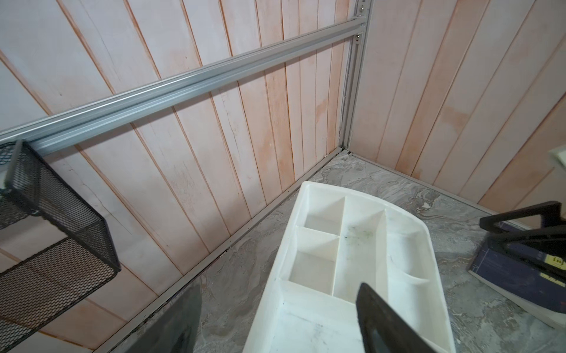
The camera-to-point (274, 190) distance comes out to 61 cm.
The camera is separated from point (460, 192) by 59 cm.
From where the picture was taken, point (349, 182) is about 63 cm away.
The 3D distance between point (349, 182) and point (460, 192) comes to 32 cm.
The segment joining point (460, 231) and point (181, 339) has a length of 64 cm.
